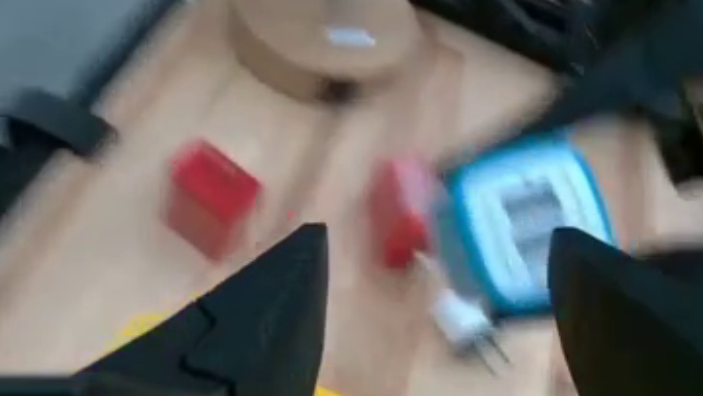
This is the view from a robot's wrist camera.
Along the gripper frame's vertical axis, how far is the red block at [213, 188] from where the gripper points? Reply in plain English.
Move the gripper 8 centimeters down.

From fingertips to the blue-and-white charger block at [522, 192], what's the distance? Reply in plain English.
About 4 centimeters straight-line.

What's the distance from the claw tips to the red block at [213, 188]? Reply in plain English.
24 centimeters in a straight line.

